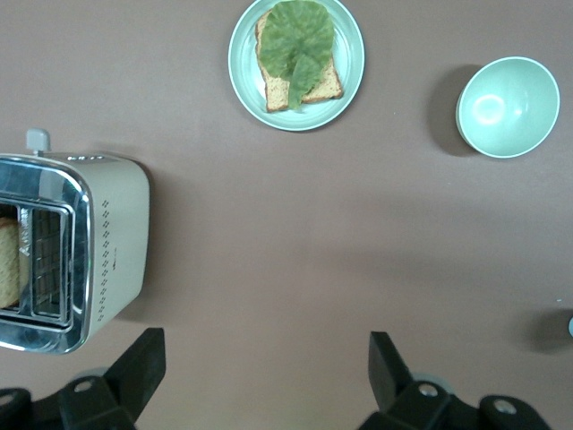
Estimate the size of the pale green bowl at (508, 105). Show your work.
Physical span ≈ 13.1 cm
Edge pixels: (469, 80), (548, 133)
Span in pixels = √((548 - 469)² + (133 - 80)²) = 95 px
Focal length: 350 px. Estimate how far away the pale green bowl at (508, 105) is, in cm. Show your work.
Distance = focal length · physical span / span in pixels = 350 · 13.1 / 95 = 48.3 cm
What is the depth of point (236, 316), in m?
0.615
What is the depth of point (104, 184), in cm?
43.8
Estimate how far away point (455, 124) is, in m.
0.534
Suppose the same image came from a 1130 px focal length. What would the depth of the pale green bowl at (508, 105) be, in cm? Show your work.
Distance = focal length · physical span / span in pixels = 1130 · 13.1 / 95 = 155.8 cm
